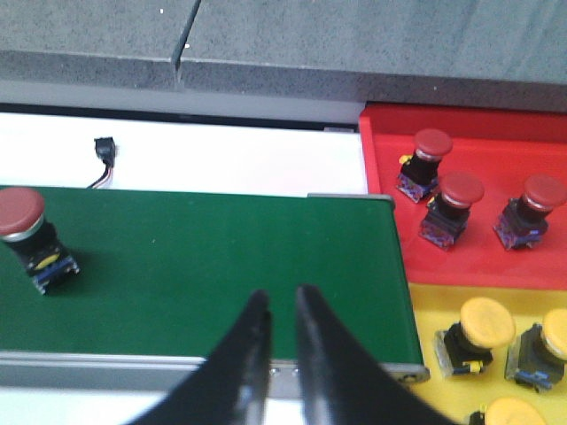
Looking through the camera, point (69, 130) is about 53.6 centimetres away.
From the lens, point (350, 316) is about 31.7 centimetres away.
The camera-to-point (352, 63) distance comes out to 48.5 centimetres.
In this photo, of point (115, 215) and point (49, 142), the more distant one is point (49, 142).
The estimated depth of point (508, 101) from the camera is 49.6 centimetres.
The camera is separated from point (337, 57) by 49.2 centimetres.
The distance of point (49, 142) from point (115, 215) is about 22.3 centimetres.
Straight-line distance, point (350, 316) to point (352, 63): 29.2 centimetres.
